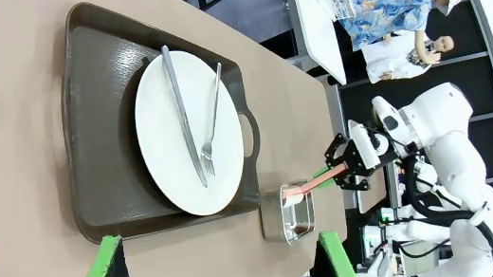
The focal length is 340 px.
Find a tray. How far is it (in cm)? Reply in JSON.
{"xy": [118, 199], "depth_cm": 40.8}
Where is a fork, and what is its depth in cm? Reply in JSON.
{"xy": [207, 149], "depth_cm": 55.4}
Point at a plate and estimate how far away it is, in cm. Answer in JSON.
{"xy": [162, 144], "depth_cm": 46.7}
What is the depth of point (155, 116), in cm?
46.5
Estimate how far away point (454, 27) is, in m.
3.34
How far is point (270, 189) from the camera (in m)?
0.74
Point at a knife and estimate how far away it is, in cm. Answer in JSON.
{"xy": [183, 119], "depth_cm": 50.6}
